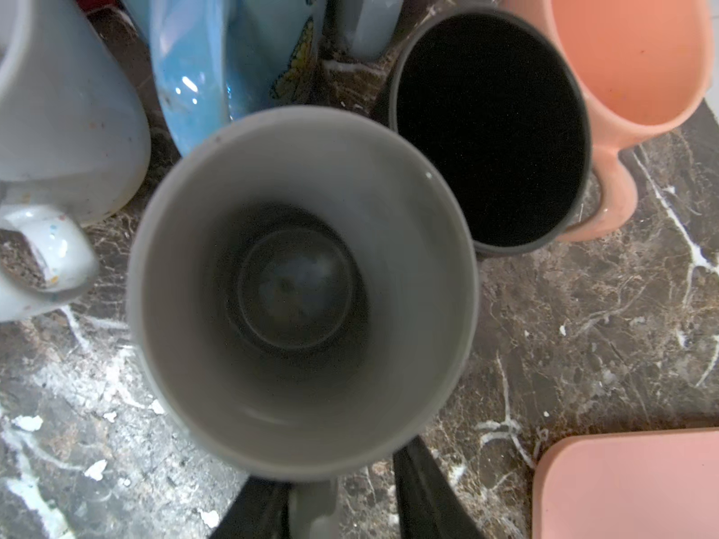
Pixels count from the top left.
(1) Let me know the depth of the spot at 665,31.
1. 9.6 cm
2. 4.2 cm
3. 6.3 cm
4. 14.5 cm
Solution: 4
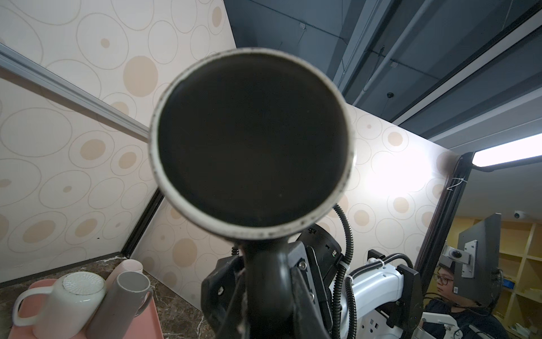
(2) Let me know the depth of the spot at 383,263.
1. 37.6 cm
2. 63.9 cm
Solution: 1
